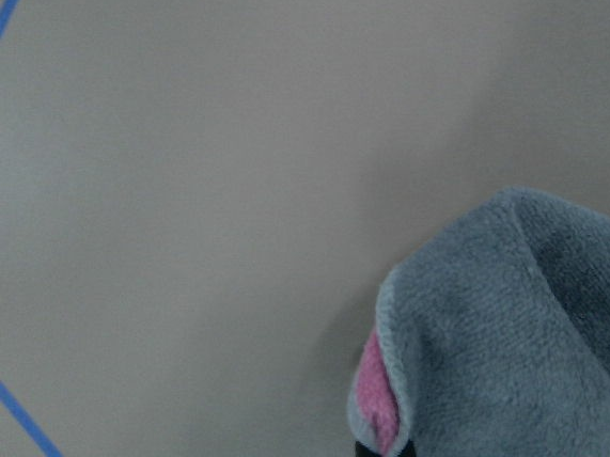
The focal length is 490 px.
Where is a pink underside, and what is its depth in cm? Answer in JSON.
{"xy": [376, 400], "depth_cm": 14.7}
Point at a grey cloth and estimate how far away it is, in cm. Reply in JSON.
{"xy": [566, 328], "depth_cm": 16.4}
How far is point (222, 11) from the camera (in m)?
0.245
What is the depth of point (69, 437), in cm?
28.8
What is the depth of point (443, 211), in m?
0.211
